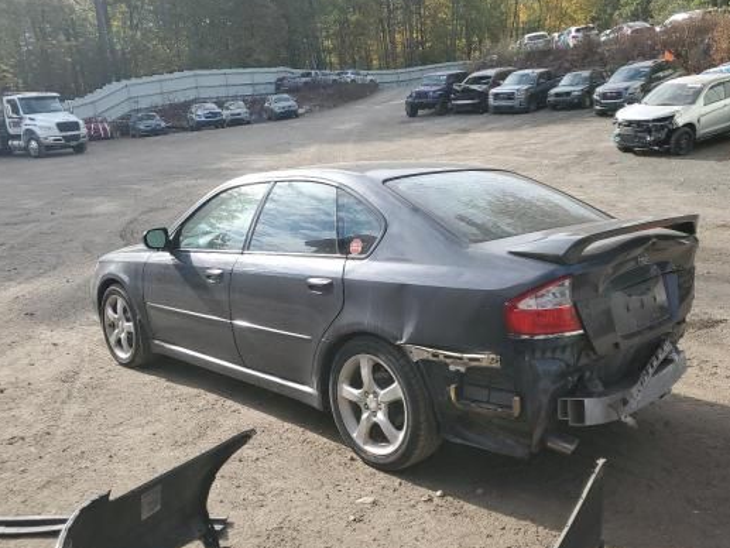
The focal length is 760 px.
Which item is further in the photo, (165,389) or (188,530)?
(165,389)

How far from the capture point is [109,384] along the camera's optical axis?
226 inches

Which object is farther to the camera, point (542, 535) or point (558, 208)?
point (558, 208)

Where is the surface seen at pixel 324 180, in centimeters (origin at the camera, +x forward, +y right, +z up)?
(455, -24, 56)

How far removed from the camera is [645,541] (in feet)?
10.8

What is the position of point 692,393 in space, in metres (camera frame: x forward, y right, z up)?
(4.91, 2.15, -0.78)

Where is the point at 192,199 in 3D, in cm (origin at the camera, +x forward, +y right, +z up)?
(1574, -355, 153)

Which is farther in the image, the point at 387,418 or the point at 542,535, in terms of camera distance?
the point at 387,418

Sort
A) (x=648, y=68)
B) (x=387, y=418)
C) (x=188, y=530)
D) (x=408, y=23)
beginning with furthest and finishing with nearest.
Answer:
(x=408, y=23) > (x=648, y=68) > (x=387, y=418) > (x=188, y=530)

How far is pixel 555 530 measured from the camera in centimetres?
345

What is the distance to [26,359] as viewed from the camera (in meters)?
6.50

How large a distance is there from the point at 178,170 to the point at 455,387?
19.2 m

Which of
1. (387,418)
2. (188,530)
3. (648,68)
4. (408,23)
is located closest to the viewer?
(188,530)

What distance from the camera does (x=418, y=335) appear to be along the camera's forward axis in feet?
12.2

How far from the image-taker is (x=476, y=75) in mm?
33494

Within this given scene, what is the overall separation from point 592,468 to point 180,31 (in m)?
63.6

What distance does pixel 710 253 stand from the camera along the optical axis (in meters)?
8.82

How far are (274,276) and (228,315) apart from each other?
560 millimetres

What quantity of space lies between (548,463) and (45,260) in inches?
346

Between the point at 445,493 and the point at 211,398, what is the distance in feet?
6.89

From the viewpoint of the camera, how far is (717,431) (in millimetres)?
4308

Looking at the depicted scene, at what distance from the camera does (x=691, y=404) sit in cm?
473

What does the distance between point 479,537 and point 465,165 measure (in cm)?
250
